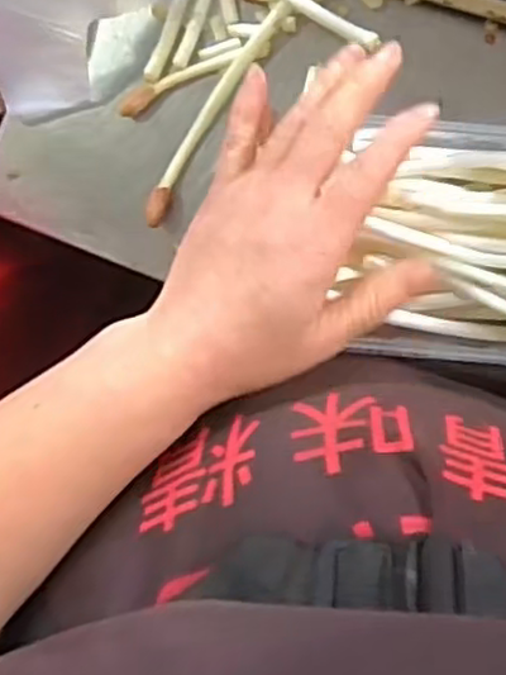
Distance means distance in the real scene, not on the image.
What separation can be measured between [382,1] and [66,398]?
24.7cm

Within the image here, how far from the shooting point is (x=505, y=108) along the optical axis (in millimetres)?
421

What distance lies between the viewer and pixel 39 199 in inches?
17.11

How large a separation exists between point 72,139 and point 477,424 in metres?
0.25

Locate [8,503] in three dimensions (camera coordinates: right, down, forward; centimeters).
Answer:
(-8.5, 5.6, 31.3)

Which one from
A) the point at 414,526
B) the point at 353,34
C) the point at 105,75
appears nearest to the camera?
the point at 414,526

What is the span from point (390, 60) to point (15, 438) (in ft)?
0.70

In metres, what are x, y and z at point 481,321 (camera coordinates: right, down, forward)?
(0.112, -0.009, 0.402)

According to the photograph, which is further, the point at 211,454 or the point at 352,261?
the point at 352,261

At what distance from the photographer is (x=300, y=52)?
0.41 meters

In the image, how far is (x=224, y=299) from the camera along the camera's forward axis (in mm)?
330

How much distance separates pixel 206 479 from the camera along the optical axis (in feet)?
1.08

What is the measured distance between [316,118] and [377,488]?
150 millimetres

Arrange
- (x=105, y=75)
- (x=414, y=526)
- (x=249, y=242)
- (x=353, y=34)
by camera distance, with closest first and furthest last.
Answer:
1. (x=414, y=526)
2. (x=249, y=242)
3. (x=353, y=34)
4. (x=105, y=75)

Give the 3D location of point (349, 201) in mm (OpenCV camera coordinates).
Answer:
(39, -55, 325)

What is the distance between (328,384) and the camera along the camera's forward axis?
1.186ft

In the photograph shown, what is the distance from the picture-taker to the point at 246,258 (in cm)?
32.8

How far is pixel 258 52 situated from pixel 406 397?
0.602 ft

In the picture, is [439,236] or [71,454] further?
[439,236]

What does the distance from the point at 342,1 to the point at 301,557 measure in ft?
0.87

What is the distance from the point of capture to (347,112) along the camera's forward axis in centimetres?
33.5

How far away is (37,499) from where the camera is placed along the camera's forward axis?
314 mm

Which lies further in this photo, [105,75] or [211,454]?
[105,75]
